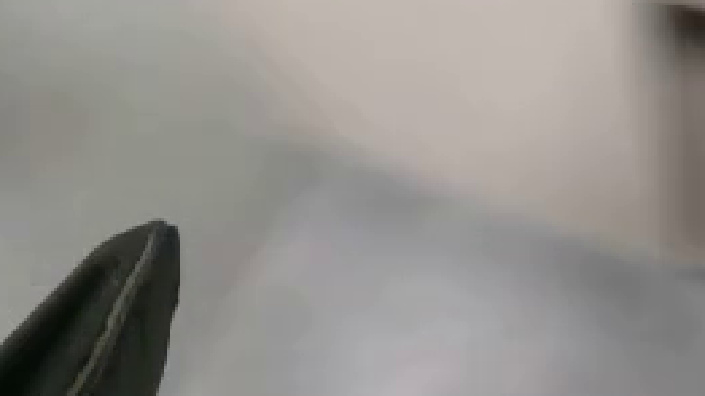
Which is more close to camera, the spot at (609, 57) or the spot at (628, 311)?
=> spot at (609, 57)
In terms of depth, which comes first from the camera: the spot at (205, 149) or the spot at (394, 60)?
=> spot at (394, 60)
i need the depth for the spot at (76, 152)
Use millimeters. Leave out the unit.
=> 717
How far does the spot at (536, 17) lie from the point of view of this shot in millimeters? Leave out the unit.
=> 448
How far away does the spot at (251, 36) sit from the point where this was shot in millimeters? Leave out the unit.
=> 693
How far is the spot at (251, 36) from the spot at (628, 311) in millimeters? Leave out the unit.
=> 384
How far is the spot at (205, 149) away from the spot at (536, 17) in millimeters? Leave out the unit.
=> 425
